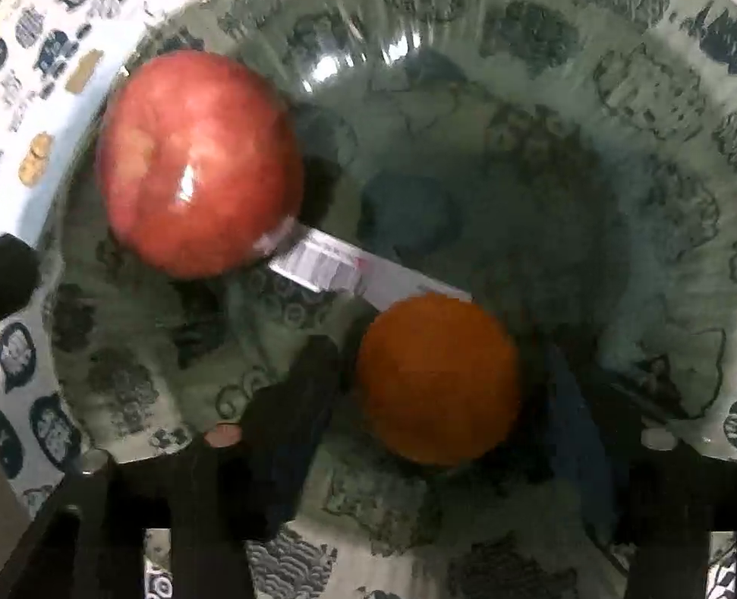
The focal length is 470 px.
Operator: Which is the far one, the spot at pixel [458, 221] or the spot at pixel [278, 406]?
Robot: The spot at pixel [458, 221].
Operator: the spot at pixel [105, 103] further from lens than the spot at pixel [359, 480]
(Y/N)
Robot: Y.
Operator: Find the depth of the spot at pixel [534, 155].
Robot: Approximately 153 mm.
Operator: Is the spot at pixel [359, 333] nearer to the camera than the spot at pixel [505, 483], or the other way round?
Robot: The spot at pixel [505, 483].
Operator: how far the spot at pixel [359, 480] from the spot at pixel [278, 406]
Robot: Approximately 80 mm.
